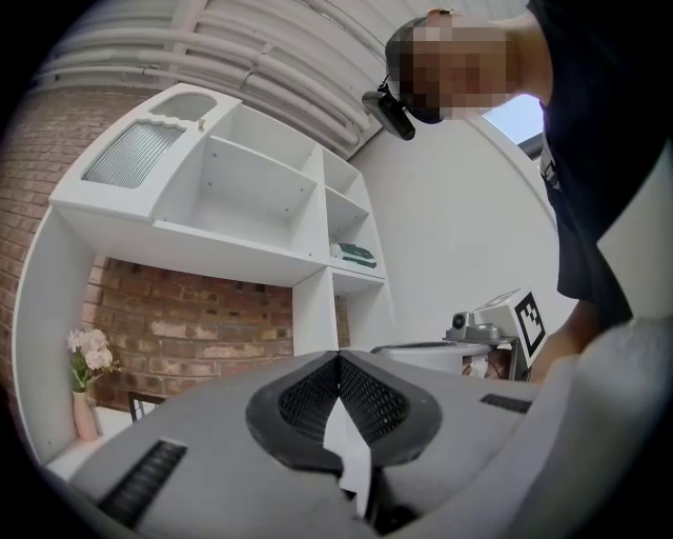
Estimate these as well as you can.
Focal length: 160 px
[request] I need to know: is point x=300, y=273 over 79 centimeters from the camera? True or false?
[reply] False.
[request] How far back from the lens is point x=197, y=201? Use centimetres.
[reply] 45.7
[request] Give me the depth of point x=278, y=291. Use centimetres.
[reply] 66.6
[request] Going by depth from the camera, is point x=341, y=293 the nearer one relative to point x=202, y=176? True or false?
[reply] False.
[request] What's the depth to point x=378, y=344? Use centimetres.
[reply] 60.6
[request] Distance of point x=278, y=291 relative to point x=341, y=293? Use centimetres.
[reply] 28.5
